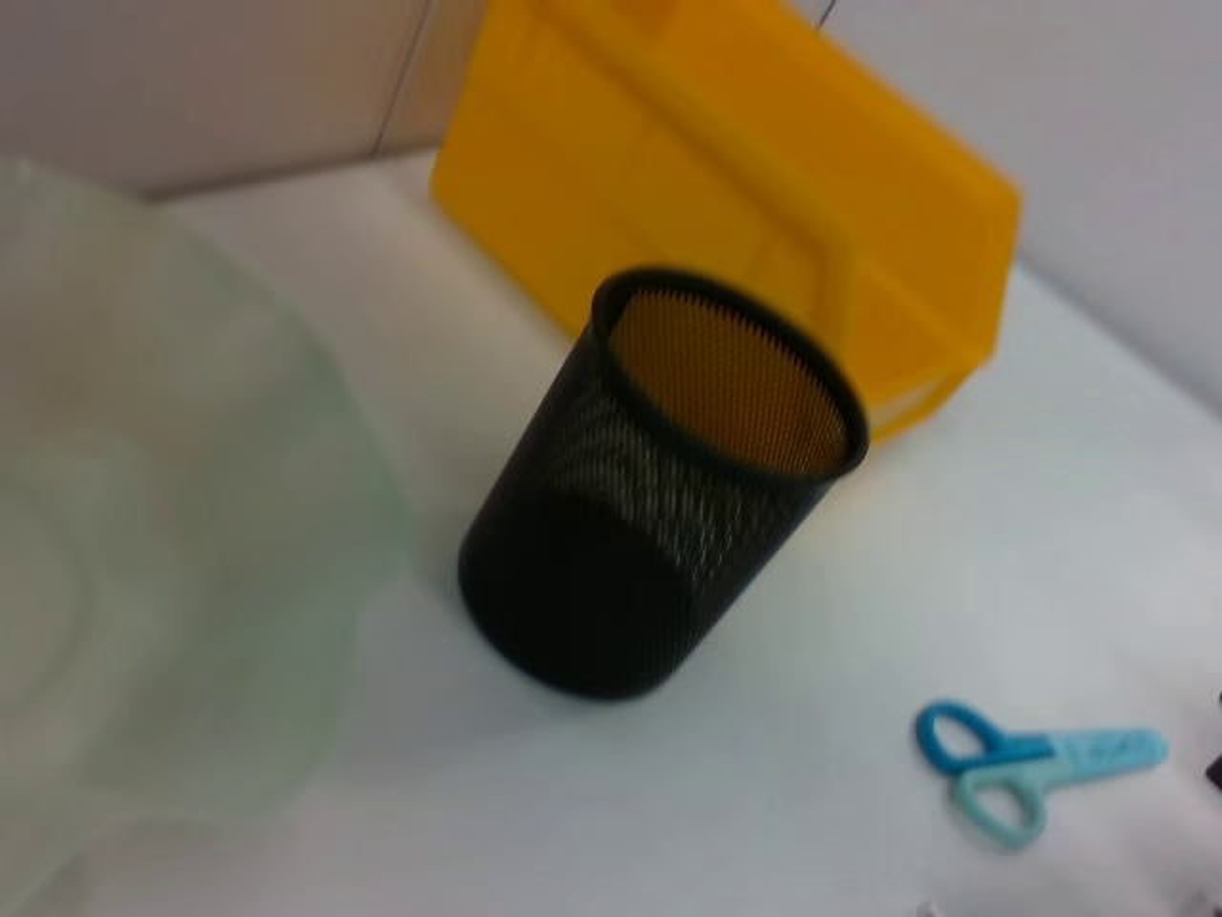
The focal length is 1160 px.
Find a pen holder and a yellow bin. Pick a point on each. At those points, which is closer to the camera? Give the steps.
Pen holder: pixel (732, 469), depth ≈ 28.1 cm
Yellow bin: pixel (701, 134), depth ≈ 39.9 cm
Comparison: 28.1 < 39.9
Closer to the camera: pen holder
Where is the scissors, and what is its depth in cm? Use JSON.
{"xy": [1028, 765], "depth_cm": 40.6}
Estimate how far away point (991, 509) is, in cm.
53.4
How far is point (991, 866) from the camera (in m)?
0.373
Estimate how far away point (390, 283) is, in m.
0.451
